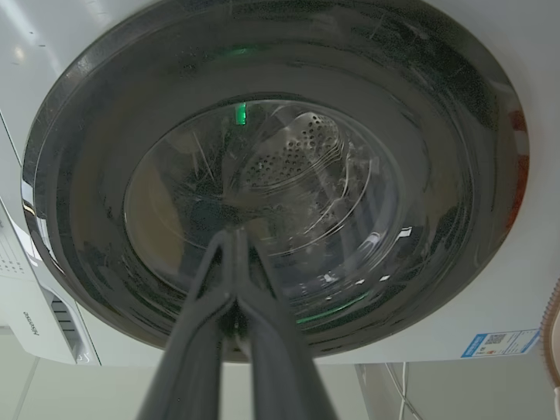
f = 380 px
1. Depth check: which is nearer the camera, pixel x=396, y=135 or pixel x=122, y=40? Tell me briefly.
Pixel x=122, y=40 is nearer.
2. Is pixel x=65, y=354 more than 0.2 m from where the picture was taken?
Yep.
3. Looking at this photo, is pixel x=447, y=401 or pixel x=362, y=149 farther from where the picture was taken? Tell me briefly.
That's pixel x=447, y=401.
